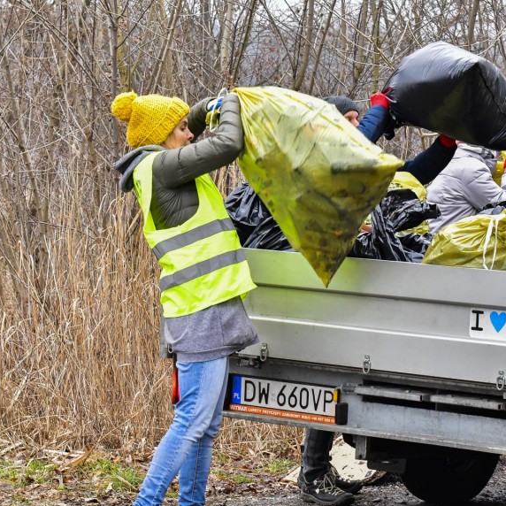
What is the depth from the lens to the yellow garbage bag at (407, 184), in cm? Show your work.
Opposite edges: (392, 179), (427, 194)
Physical span across the view ≈ 20.6 cm
Span in the image = sqrt((427 - 392)^2 + (194 - 179)^2) = 38 px
Focal length ≈ 2240 px
Depth = focal length * physical span / span in the image = 2240 * 20.6 / 38 = 1214.3 cm
